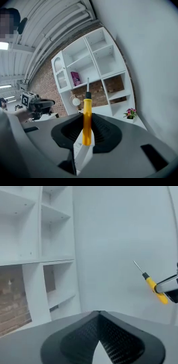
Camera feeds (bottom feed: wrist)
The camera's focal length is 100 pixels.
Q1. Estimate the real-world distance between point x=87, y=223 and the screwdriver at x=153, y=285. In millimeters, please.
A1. 814 mm

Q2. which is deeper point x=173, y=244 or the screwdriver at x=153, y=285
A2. point x=173, y=244

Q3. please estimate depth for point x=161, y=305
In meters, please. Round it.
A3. 0.68 m

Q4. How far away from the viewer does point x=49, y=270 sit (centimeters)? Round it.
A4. 90 cm

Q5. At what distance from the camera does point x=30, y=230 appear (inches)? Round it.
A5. 20 in

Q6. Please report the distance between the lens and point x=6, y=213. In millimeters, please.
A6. 485 mm

